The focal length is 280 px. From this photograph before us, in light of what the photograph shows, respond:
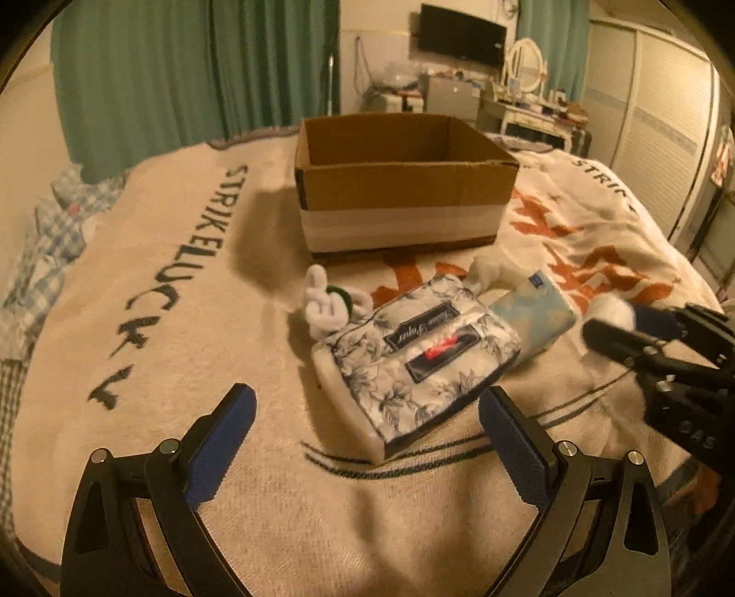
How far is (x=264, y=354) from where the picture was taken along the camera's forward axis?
203mm

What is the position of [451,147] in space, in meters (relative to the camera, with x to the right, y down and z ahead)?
(0.128, -0.239, 0.357)

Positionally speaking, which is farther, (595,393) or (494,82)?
(494,82)

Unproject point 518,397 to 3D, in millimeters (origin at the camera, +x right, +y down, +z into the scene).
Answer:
(116, 67, 184)

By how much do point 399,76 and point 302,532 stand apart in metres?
2.07

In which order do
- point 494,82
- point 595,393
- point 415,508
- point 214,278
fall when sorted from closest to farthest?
point 415,508
point 595,393
point 214,278
point 494,82

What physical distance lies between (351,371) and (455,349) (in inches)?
2.41

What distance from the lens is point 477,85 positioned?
1366mm

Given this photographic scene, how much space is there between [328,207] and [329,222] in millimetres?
15

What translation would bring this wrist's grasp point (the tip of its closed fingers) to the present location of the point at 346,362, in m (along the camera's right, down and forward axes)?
(-0.010, -0.003, 0.033)

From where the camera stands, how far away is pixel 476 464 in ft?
0.51

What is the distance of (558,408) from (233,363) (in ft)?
0.82

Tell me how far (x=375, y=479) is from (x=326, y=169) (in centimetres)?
22.4

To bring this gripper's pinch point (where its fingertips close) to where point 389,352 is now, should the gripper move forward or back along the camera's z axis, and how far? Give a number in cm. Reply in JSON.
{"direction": "forward", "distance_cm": 2.6}

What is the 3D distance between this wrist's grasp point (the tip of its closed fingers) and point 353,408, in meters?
0.03

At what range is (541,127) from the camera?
1.50 metres

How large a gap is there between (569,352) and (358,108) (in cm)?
218.3

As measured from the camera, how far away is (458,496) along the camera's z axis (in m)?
0.14

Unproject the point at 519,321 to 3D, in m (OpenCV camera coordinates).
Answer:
(0.117, 0.009, 0.193)

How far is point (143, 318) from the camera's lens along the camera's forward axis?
0.17 meters

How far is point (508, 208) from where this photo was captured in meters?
0.37

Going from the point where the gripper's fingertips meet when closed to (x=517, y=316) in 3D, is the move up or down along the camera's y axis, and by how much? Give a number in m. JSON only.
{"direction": "up", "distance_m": 0.029}

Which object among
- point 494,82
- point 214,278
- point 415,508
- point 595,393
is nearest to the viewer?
point 415,508

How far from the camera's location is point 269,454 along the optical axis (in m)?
0.15

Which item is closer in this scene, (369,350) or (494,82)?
(369,350)

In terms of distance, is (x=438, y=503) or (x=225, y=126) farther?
(x=225, y=126)

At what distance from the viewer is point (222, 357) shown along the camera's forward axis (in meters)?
0.18
